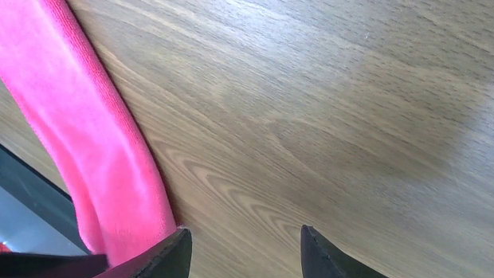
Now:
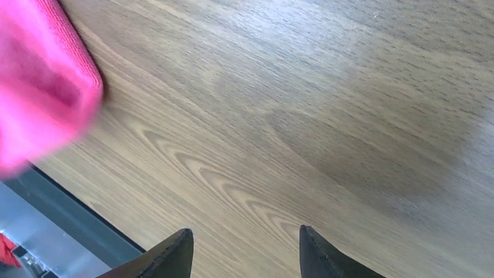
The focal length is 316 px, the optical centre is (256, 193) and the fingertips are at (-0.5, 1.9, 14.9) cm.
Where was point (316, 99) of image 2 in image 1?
[316, 110]
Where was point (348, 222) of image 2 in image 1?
[347, 223]
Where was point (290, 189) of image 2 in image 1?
[292, 193]
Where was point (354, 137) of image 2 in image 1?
[351, 143]
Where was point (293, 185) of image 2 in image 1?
[295, 188]
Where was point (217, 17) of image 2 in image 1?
[225, 37]
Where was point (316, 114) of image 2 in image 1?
[316, 123]
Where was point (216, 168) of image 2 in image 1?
[222, 174]
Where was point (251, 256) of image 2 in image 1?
[255, 259]
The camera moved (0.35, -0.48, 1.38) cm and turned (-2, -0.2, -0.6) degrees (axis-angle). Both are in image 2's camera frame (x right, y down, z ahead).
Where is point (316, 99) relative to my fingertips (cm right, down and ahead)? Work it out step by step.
Match in image 1: (316, 110)
Lens distortion: small
Corrected for the turn = (316, 110) rotated by (2, 0.2, 0.6) degrees = (319, 99)
Disparity in x = 319 - 316 = 3 px, too small to triangulate
Estimated depth ≈ 14.1 cm
Right of the camera = (x - centre x) · depth / focal length = (316 - 256) · 14.1 / 316 = 2.7 cm
Down from the camera = (y - centre y) · depth / focal length = (99 - 193) · 14.1 / 316 = -4.2 cm
From the fingertips = (right, down, depth) - fingertips = (2.7, -4.2, 14.1) - (-0.5, 1.9, 14.9) = (3.2, -6.1, -0.8) cm
Would the fingertips close on that exact spot? no
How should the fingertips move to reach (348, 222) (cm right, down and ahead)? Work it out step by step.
Match in image 1: (347, 223)
Lens distortion: small
Corrected for the turn = (347, 223) rotated by (2, 0.2, 0.6) degrees = (348, 213)
Disparity in y = 213 - 222 = -9 px, too small to triangulate
Estimated depth ≈ 17.5 cm
Right of the camera = (x - centre x) · depth / focal length = (348 - 256) · 17.5 / 316 = 5.1 cm
Down from the camera = (y - centre y) · depth / focal length = (222 - 193) · 17.5 / 316 = 1.6 cm
From the fingertips = (right, down, depth) - fingertips = (5.1, 1.6, 17.5) - (-0.5, 1.9, 14.9) = (5.6, -0.3, 2.6) cm
Would the fingertips close on that exact spot? no
